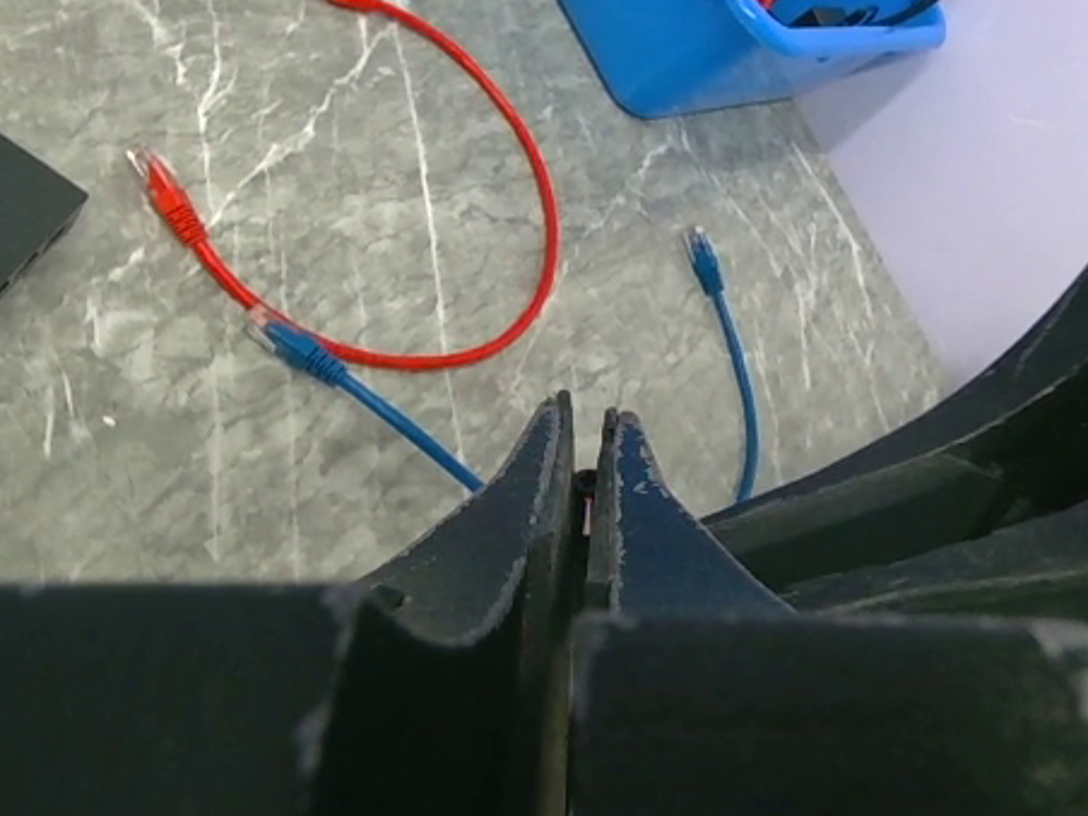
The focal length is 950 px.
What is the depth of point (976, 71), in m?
0.73
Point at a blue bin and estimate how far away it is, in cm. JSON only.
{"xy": [672, 27], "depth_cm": 54.7}
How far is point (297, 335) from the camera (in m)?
0.37
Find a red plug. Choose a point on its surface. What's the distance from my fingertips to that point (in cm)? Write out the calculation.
Where the fingertips would meet: at (597, 428), depth ≈ 14.9 cm
Red plug: at (169, 200), depth ≈ 35.7 cm
Ahead = object depth - fingertip depth = 35.7 - 14.9 = 20.8 cm
Right of the fingertips ≈ -17.1 cm
Down from the fingertips ≈ -6.2 cm
Distance = sqrt(ahead^2 + right^2 + down^2) = sqrt(20.8^2 + (-17.1)^2 + (-6.2)^2) = 27.6 cm
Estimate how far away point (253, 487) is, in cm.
34.3
